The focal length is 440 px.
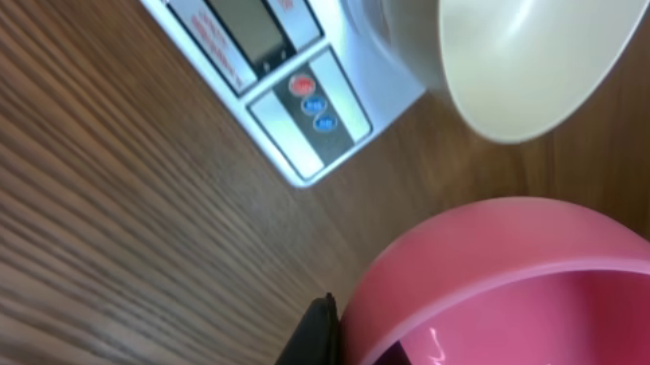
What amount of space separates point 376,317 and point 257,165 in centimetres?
20.3

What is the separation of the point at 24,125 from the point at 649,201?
2.943 ft

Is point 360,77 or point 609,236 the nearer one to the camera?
point 609,236

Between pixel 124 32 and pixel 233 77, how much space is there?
0.051 m

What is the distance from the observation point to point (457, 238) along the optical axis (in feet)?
0.255

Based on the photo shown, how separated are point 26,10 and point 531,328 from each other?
0.210m

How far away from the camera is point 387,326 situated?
0.070 m

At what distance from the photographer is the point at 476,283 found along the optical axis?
6.6 centimetres

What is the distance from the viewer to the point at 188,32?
19.5cm

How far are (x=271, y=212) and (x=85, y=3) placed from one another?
0.157 m

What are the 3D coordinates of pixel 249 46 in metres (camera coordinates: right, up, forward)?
(-0.036, 0.066, 0.210)

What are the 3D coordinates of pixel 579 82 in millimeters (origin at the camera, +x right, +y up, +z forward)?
(144, 56, 235)

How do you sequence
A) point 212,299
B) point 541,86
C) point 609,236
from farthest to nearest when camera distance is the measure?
point 212,299, point 541,86, point 609,236

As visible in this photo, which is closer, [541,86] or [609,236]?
[609,236]

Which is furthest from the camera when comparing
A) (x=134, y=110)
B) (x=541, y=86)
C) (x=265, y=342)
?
(x=265, y=342)

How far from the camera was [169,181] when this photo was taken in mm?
242

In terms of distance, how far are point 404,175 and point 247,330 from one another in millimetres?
169

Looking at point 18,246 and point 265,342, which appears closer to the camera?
point 18,246

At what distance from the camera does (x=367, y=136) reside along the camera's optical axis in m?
0.272

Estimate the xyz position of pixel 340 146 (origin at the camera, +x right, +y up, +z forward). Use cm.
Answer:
(1.0, 2.2, 26.8)

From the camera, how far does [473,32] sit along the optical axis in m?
0.250

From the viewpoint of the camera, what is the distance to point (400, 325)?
0.068 m

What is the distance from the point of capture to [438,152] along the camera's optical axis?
0.355m
